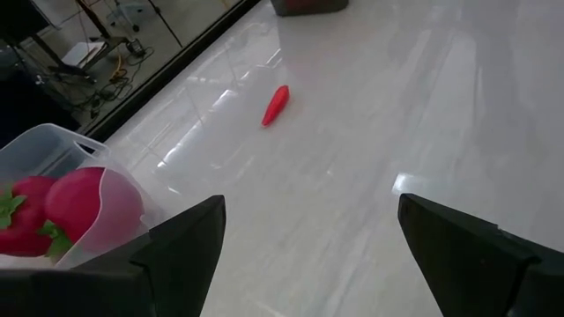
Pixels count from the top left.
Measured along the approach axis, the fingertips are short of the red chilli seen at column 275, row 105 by 9.2 in.
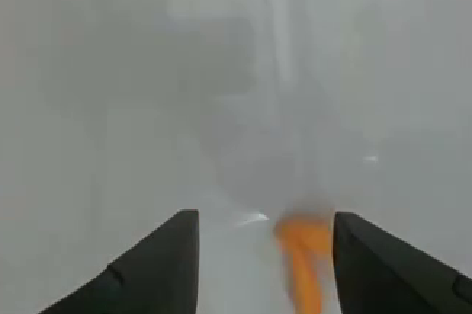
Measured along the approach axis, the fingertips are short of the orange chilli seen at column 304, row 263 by 3.8 in.
